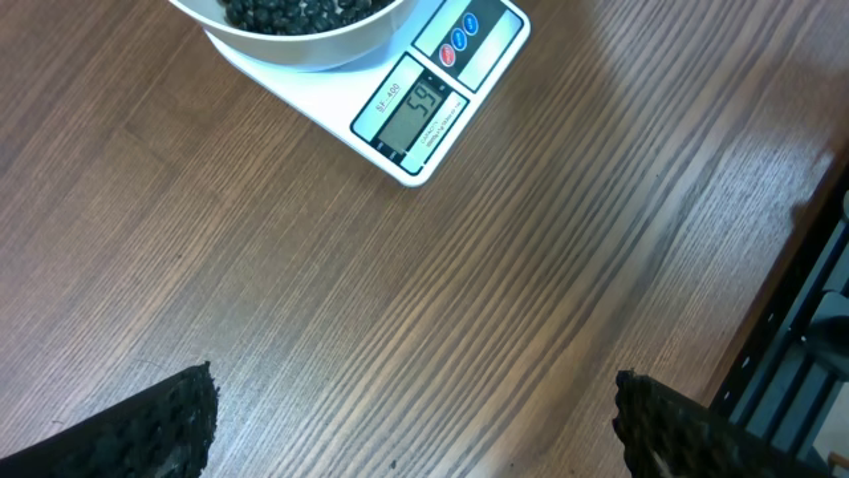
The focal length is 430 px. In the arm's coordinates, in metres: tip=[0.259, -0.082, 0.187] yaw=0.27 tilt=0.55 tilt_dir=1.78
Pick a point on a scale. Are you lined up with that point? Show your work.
Scale: pixel (393, 101)
Spot straight below the gripper: (412, 317)
Error right in the picture ≈ -0.015 m
Error up in the picture ≈ 0.143 m
Picture right, in the arm's axes = (cos(yaw), sin(yaw)) = (cos(0.27), sin(0.27)) = (0.964, 0.267)
Picture up, in the arm's axes = (-sin(yaw), cos(yaw)) = (-0.267, 0.964)
Move = error right × picture right + error up × picture up = -0.015 × (0.964, 0.267) + 0.143 × (-0.267, 0.964) = (-0.053, 0.134) m
Goal = tip + move = (0.259, -0.082) + (-0.053, 0.134) = (0.206, 0.052) m
Length of the move = √((-0.053)² + 0.134²) = 0.144 m
Lined up (within 0.02 m)? 0.144 ≥ 0.02, so no
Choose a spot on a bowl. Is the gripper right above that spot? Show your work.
Bowl: pixel (313, 52)
Spot straight below the gripper: (412, 317)
Error right in the picture ≈ -0.054 m
Error up in the picture ≈ 0.139 m
Picture right, in the arm's axes = (cos(yaw), sin(yaw)) = (cos(0.27), sin(0.27)) = (0.964, 0.267)
Picture up, in the arm's axes = (-sin(yaw), cos(yaw)) = (-0.267, 0.964)
Move = error right × picture right + error up × picture up = -0.054 × (0.964, 0.267) + 0.139 × (-0.267, 0.964) = (-0.089, 0.120) m
Goal = tip + move = (0.259, -0.082) + (-0.089, 0.120) = (0.170, 0.038) m
Length of the move = √((-0.089)² + 0.120²) = 0.149 m
Lined up (within 0.02 m)? 0.149 ≥ 0.02, so no
